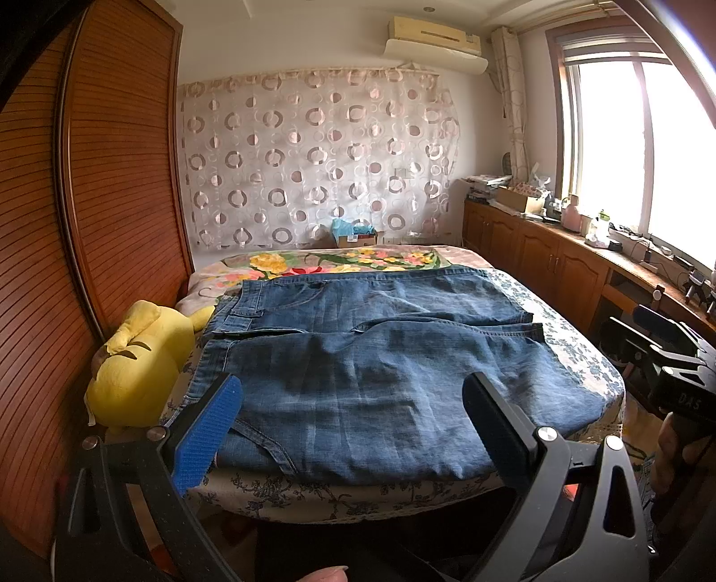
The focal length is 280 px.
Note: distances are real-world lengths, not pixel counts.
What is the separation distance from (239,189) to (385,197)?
116.5 centimetres

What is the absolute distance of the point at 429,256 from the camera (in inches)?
58.04

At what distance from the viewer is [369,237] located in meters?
2.065

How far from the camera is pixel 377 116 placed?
1.805m

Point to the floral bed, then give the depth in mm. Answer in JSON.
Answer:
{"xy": [348, 497], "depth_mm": 204}

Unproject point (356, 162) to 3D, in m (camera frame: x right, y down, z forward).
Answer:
(0.042, -1.069, 1.972)

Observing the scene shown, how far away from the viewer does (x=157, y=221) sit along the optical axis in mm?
903

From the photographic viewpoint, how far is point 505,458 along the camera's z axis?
66mm

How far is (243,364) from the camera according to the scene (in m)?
0.319

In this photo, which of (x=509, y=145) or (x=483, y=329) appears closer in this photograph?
(x=483, y=329)

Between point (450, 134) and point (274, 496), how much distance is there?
2.469 m

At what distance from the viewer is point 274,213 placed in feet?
6.740

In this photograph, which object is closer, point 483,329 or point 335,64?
point 483,329

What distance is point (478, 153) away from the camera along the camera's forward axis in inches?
78.61

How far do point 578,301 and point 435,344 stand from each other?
1.429 metres

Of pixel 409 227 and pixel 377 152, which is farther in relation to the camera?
pixel 409 227

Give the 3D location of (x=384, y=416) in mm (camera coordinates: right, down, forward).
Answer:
(33, 116, 260)

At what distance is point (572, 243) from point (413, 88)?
5.428 feet
